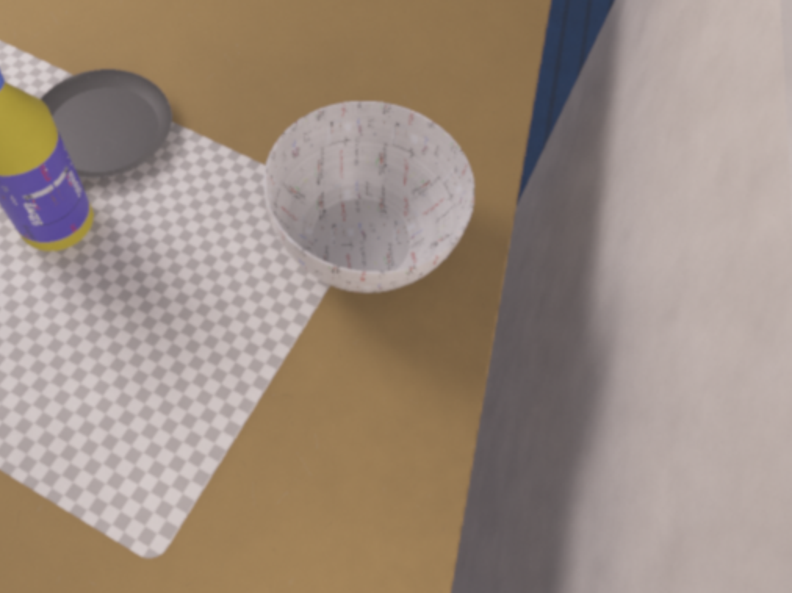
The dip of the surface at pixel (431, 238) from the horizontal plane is 54°.
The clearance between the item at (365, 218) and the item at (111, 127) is 13.5 centimeters.
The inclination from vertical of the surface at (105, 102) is 90°.
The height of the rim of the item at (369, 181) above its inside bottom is 8.7 centimeters.
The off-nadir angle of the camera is 28°.
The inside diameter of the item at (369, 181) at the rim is 16.4 centimeters.
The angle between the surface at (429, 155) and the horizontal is 75°.
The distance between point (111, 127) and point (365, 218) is 26.3 centimeters.
